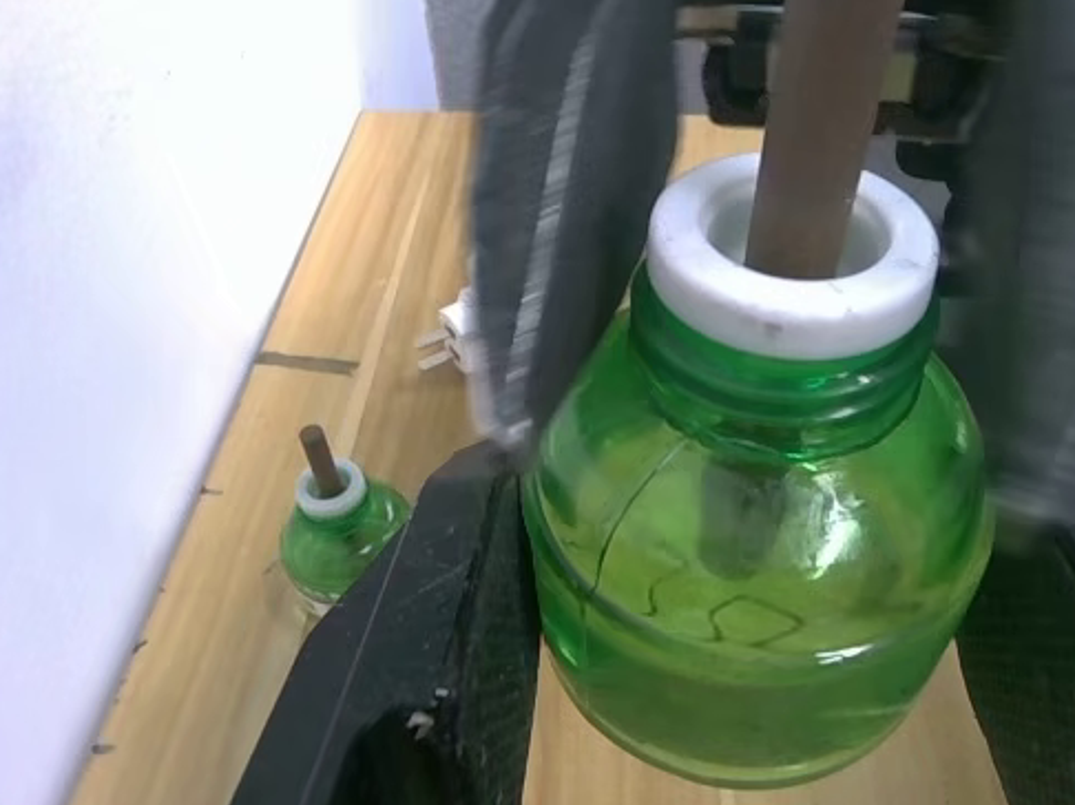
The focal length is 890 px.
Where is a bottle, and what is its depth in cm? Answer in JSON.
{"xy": [757, 509], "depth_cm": 6.5}
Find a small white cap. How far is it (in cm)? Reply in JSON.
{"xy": [762, 315], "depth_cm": 5.9}
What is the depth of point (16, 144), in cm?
24.3
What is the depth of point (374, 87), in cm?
58.7
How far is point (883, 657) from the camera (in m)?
0.069
